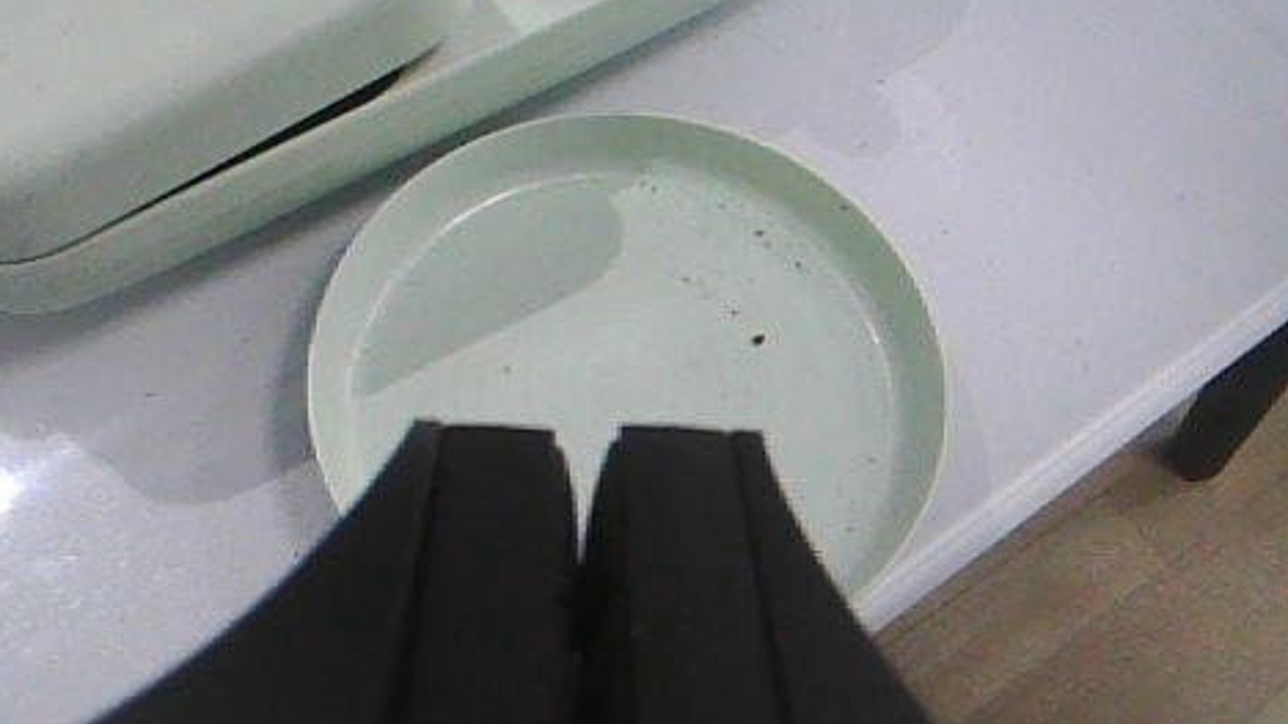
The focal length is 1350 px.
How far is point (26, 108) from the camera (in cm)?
34.2
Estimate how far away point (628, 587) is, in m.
0.090
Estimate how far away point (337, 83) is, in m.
0.377
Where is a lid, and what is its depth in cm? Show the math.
Pixel: (582, 279)
Endpoints: (334, 280), (941, 386)
Span in the image = √((941 − 334)² + (386 − 280)²) = 616 px
Real span ≈ 18.3 cm
Distance from the camera = focal length × real span / span in the image = 1350 × 18.3 / 616 = 40.1 cm
